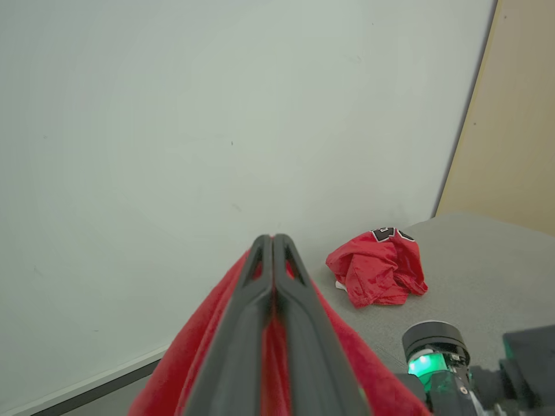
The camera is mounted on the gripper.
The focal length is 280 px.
Input: What's the distance to the spot at column 394, row 200 from the camera position, in metres? A rough figure will do.
Output: 1.30 m
Input: Given the spot at column 310, row 325 and the beige panel at column 548, row 115, return the one farther from the camera.
Output: The beige panel at column 548, row 115
Input: How far away from the viewer does the spot at column 395, row 158 sit, in metres? A rough figure will do.
Output: 1.18 m
Input: quick q: the spot at column 141, row 126 farther from cam than the spot at column 463, row 233?
Output: No
Input: Which is closer: the spot at column 451, row 188, the spot at column 315, row 80?
Output: The spot at column 315, row 80
